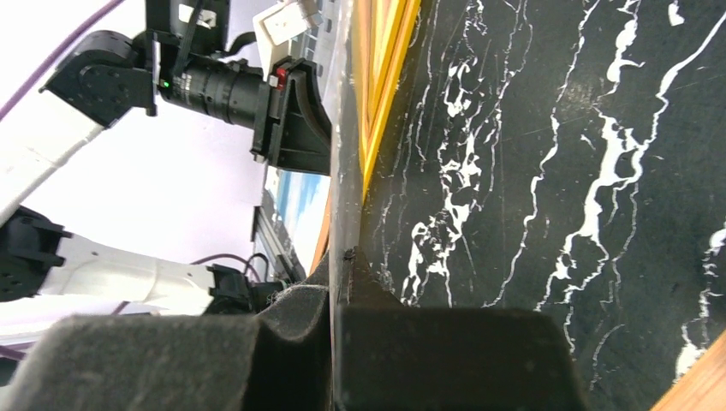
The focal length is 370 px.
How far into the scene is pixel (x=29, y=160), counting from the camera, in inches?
13.6 inches
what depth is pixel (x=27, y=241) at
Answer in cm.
40.0 centimetres
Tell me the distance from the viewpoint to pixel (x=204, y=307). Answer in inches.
21.4 inches
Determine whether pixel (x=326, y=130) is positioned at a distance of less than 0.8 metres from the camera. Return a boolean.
true
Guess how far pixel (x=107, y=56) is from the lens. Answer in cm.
31.5 centimetres
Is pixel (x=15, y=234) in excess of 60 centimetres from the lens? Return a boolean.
false
